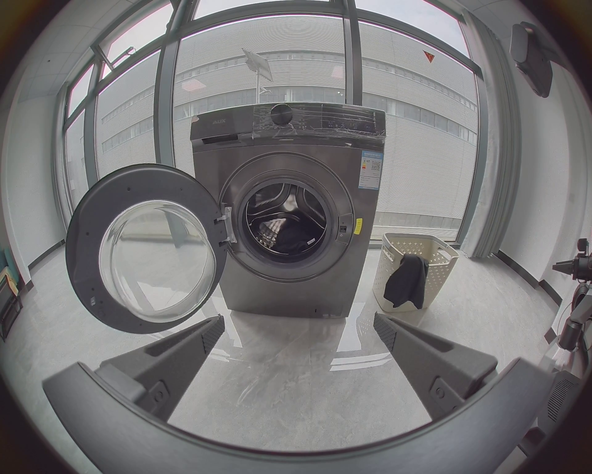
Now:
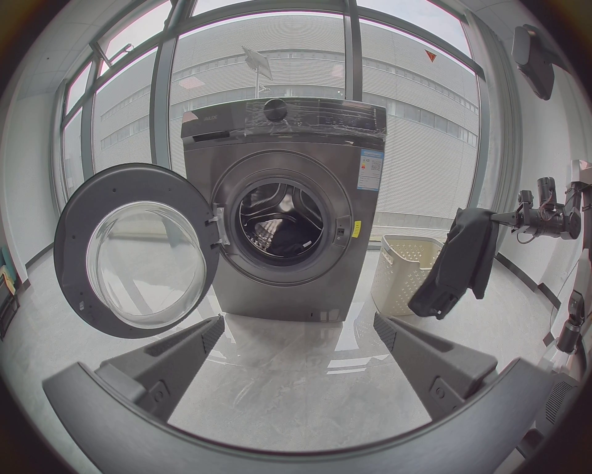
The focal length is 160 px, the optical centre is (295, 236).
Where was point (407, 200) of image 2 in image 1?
[407, 199]
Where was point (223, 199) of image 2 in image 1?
[230, 199]
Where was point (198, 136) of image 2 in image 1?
[207, 139]
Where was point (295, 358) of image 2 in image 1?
[300, 353]
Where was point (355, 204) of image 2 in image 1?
[357, 202]
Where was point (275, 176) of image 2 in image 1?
[280, 176]
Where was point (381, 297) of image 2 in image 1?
[383, 293]
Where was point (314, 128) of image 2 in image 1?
[317, 131]
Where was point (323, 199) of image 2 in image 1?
[326, 198]
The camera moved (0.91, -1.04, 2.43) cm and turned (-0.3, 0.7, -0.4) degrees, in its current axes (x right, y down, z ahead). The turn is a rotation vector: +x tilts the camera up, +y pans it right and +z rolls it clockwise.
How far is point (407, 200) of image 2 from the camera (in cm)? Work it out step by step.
Same point in image 1: (407, 199)
Lens distortion: too large to triangulate
Depth by eye ≈ 118.2 cm
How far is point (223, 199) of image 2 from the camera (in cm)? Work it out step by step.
Same point in image 1: (230, 199)
Lens distortion: small
Without the rotation = (230, 199) rotated by (0.3, -0.7, 0.4) degrees = (228, 197)
Disparity in x = 228 − 223 = 5 px, too small to triangulate
Depth by eye ≈ 45.9 cm
